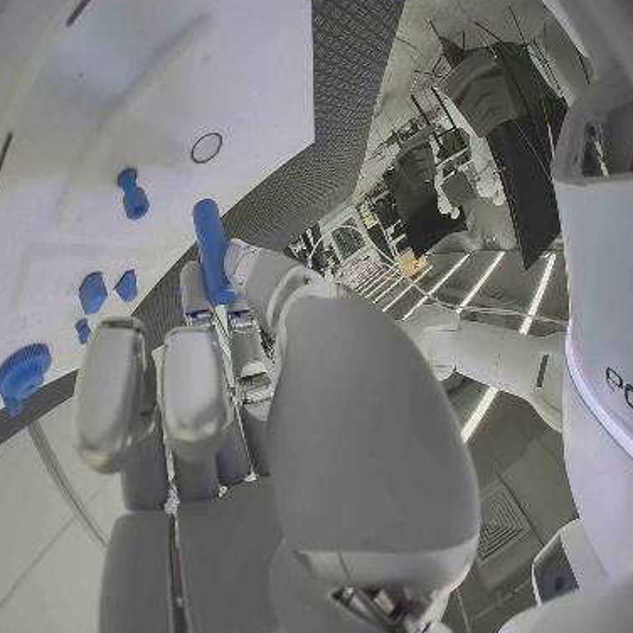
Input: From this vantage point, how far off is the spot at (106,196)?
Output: Roughly 8.5 cm.
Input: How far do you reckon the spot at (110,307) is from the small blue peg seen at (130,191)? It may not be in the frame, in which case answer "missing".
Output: Somewhere around 14.5 cm.
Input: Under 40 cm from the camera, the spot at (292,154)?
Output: yes
